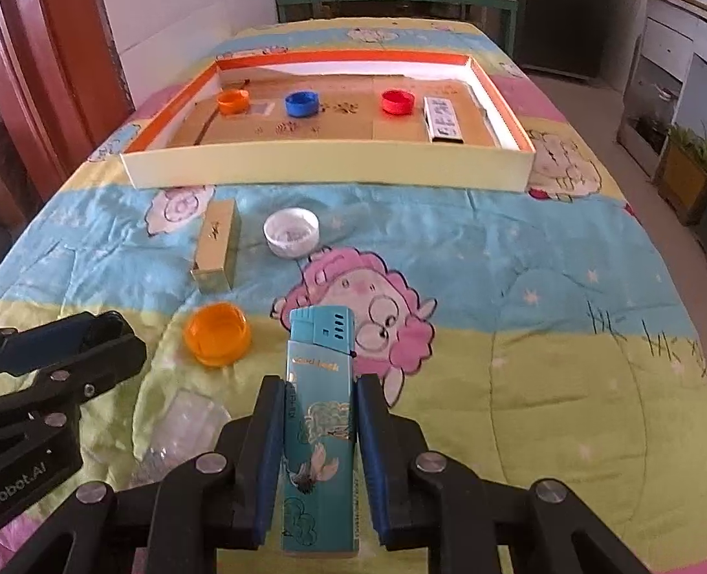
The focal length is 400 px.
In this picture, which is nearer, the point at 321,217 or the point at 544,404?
the point at 544,404

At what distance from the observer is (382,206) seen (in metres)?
0.247

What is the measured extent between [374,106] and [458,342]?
250 millimetres

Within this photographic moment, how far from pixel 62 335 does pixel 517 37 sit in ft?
8.028

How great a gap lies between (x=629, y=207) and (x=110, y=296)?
371mm

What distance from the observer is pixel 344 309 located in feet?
0.442

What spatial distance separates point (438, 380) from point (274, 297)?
92mm

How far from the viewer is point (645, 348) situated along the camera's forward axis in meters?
0.172

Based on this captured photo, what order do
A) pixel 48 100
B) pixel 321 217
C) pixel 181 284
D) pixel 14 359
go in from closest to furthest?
1. pixel 14 359
2. pixel 181 284
3. pixel 321 217
4. pixel 48 100

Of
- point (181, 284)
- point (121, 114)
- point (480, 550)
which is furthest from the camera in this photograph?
point (121, 114)

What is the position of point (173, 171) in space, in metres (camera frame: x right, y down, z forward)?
(-0.131, -0.085, 0.261)

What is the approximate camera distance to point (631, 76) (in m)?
1.281

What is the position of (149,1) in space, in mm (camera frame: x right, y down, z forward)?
(-274, -399, 389)

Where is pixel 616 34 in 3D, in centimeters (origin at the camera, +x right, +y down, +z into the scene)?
(164.1, -151.5, 165.2)

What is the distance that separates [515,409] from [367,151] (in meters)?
0.175

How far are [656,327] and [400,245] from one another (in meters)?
0.162

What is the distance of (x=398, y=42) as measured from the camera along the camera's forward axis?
0.530m

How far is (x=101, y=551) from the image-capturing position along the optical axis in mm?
47

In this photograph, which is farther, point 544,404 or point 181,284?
point 181,284

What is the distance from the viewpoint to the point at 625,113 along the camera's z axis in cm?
133.4

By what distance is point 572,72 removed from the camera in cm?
190.6

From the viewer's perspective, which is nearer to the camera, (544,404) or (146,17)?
(544,404)

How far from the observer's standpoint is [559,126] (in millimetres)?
336
